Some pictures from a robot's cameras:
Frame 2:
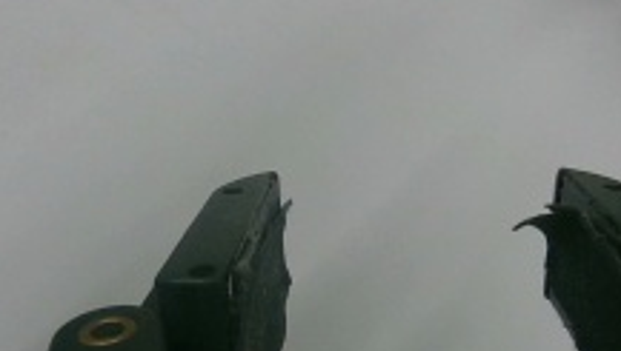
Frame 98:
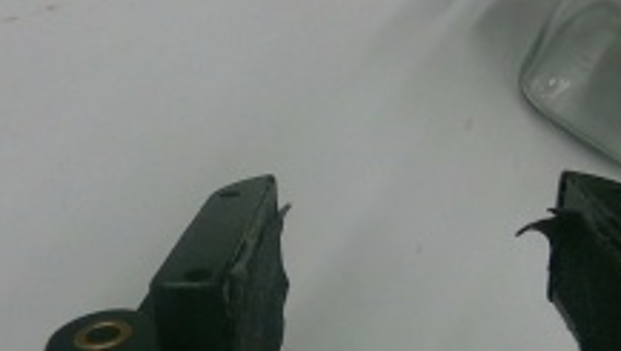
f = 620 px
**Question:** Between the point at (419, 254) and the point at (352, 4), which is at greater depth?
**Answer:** The point at (352, 4).

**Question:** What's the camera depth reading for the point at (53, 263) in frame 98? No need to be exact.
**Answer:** 194 millimeters.

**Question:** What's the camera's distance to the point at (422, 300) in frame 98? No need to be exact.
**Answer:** 194 millimeters.

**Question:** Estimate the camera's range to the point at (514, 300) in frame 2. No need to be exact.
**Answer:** 169 millimeters.

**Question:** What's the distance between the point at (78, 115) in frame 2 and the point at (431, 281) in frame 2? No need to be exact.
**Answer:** 113 millimeters.

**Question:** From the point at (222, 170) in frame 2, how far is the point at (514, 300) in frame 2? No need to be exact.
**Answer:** 92 millimeters.

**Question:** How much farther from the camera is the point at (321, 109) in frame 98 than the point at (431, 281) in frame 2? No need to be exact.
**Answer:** 55 millimeters.

